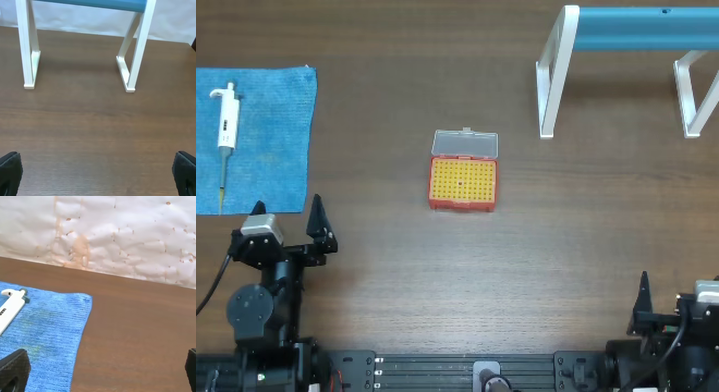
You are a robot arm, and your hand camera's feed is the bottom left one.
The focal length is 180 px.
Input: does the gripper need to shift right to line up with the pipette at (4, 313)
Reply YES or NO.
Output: NO
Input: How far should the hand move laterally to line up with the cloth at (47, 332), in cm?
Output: left by 12.1 centimetres
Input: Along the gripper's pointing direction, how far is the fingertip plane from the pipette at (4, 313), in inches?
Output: 7.8 inches
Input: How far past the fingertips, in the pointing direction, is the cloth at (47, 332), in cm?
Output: 19.1 centimetres
